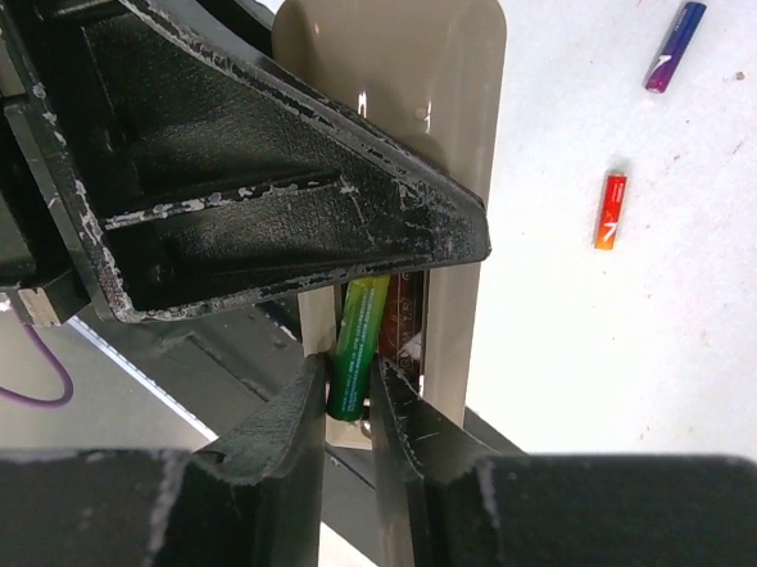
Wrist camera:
the red battery at (616, 184) horizontal side vs hand: Right.
claw tip to the green battery at (365, 303) distance: 0.029 m.
